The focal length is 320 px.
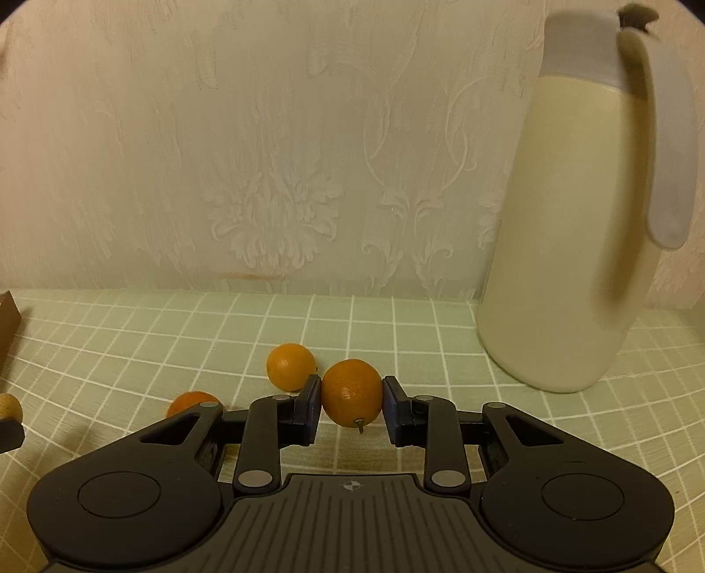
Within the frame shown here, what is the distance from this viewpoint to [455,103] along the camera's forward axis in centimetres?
23.1

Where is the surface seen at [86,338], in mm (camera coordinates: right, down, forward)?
(-274, 34, 258)

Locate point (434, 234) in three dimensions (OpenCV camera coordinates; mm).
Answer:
(78, -67, 302)

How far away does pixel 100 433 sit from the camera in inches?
6.94

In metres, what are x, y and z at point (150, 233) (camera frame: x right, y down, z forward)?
(-0.225, -0.080, 0.313)

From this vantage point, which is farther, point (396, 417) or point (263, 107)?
point (263, 107)

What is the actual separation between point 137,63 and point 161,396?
0.313 m

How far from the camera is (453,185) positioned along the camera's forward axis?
27.3cm

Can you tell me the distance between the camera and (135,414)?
0.195 meters

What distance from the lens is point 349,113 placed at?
0.244m

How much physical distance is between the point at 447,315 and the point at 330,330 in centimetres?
10.7

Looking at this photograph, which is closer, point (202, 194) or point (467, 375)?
point (467, 375)

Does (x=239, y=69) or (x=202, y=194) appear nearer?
(x=239, y=69)

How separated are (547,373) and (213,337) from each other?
268mm

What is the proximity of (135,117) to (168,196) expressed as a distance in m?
0.096

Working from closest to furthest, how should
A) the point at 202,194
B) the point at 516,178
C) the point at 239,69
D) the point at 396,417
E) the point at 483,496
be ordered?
1. the point at 483,496
2. the point at 396,417
3. the point at 516,178
4. the point at 239,69
5. the point at 202,194

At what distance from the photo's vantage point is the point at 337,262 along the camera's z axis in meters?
0.326

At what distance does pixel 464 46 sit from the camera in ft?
0.652

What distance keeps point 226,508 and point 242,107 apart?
0.294 metres

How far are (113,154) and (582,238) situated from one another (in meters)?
0.422

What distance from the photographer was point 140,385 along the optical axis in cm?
21.8

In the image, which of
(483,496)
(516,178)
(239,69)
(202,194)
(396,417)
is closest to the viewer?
(483,496)

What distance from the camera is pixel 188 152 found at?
264 millimetres
